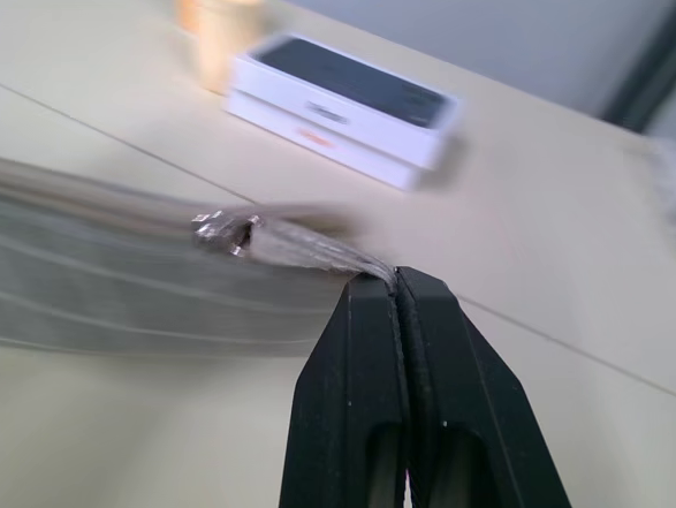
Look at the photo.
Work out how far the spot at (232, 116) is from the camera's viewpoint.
About 41.3 centimetres
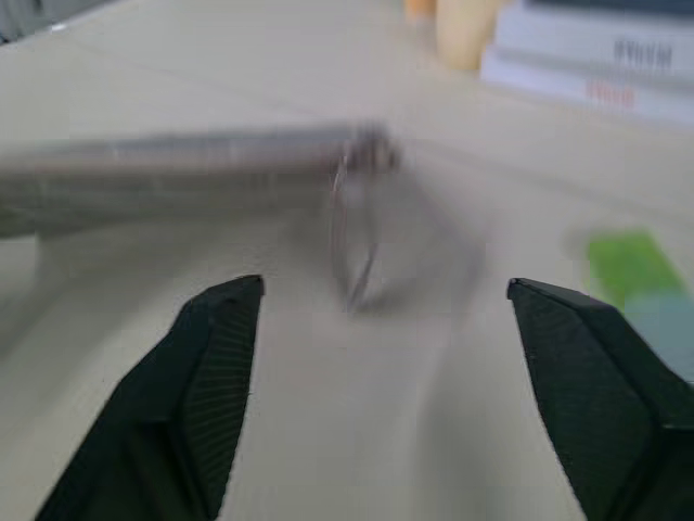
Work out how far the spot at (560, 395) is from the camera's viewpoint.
About 7.6 centimetres
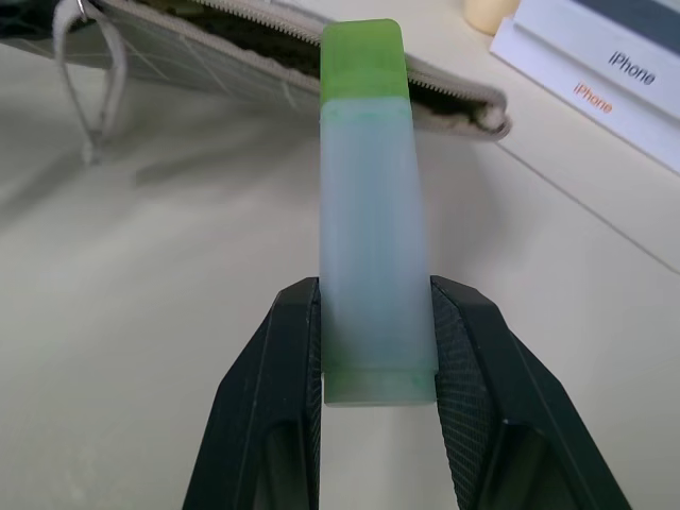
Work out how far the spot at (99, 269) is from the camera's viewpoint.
About 17.6 centimetres
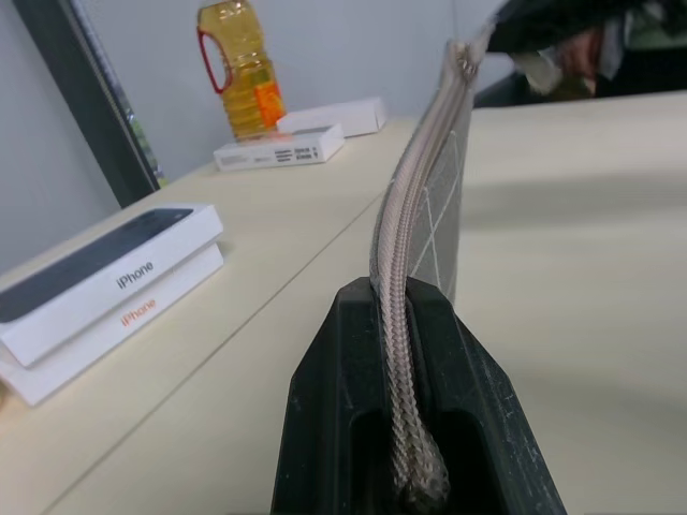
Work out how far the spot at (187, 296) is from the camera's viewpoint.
About 34.9 centimetres
